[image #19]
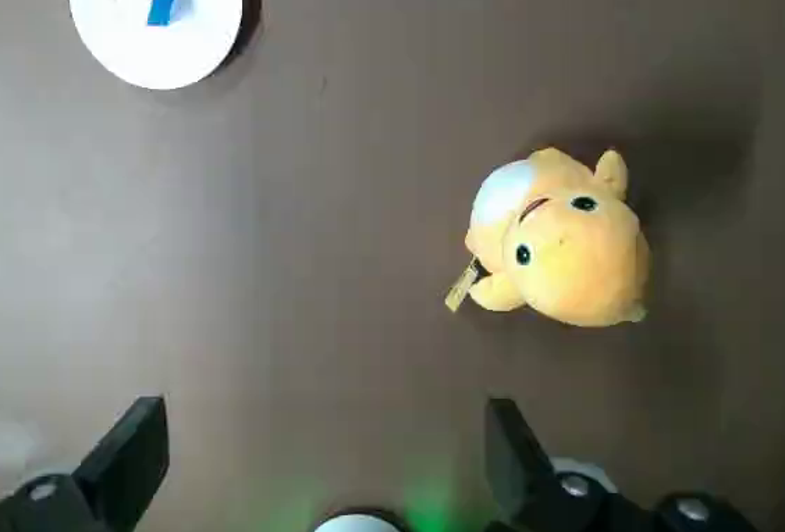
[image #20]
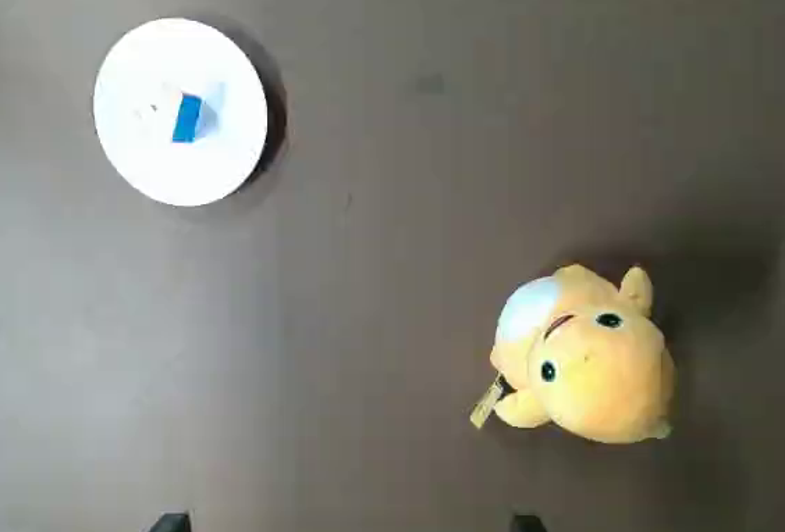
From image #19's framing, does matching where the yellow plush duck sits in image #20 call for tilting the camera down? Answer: No
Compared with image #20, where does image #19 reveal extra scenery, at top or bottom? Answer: Bottom
